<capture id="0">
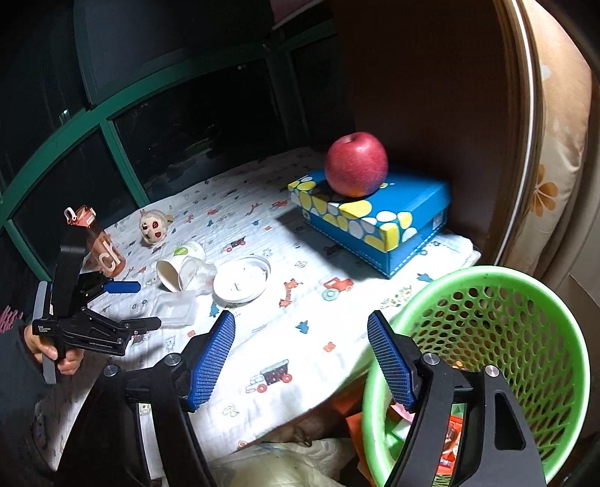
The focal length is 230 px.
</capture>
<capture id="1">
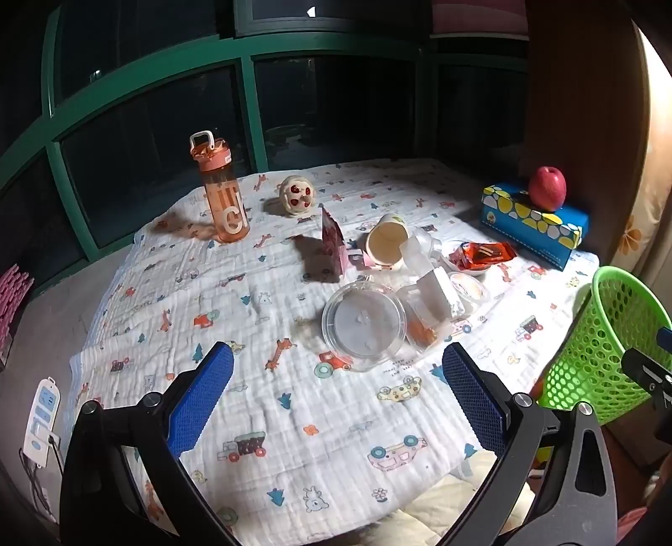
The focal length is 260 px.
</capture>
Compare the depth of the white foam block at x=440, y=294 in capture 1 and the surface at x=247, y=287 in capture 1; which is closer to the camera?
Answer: white foam block at x=440, y=294 in capture 1
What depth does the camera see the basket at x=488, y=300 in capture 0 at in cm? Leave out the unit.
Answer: 20.6
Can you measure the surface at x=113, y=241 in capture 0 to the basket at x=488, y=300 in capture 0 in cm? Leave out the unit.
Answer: 99.2
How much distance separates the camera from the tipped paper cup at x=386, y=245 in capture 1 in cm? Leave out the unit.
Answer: 40.4
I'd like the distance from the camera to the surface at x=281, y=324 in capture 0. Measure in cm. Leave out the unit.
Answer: 28.1
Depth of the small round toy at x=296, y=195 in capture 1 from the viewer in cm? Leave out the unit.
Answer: 54.1
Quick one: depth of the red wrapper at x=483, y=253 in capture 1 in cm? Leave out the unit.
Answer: 35.1
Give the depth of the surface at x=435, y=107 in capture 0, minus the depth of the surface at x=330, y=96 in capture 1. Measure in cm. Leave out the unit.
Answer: -42.3
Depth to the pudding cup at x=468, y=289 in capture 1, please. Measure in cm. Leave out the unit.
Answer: 31.5
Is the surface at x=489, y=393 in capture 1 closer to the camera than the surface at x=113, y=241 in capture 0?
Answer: Yes
